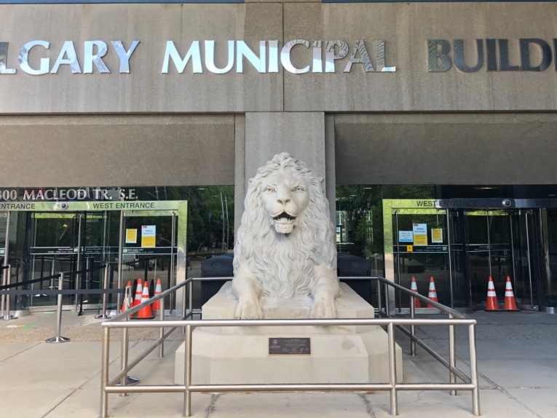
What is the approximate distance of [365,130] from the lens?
22.4ft

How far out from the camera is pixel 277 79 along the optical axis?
649 cm

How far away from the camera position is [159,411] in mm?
3493

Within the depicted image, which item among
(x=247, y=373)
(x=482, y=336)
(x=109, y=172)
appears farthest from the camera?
(x=109, y=172)

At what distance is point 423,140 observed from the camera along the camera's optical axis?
7009 mm

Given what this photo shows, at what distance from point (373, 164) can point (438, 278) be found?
3.08 metres

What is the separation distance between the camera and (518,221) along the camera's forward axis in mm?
8568

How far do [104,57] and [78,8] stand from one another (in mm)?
941

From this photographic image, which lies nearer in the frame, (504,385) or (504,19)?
(504,385)

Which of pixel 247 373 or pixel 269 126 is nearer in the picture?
pixel 247 373

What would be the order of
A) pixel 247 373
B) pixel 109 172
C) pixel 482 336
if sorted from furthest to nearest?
pixel 109 172 > pixel 482 336 > pixel 247 373

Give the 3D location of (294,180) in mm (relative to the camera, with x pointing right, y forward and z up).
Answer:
(186, 4625, 328)

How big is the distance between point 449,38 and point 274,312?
5.36 m

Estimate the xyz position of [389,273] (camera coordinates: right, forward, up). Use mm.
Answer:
(2332, 8421, -1345)

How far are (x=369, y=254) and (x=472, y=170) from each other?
2.69m

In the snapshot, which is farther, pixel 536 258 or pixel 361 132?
pixel 536 258

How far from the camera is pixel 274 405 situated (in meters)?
3.61

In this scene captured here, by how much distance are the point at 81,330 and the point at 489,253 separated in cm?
803

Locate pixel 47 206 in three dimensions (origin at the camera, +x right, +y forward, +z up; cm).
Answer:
(-476, 853, 5)

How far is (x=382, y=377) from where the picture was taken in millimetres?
3908

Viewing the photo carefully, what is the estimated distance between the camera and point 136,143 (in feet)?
23.5

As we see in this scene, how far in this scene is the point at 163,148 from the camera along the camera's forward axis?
7201mm

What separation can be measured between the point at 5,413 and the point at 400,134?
6.34m
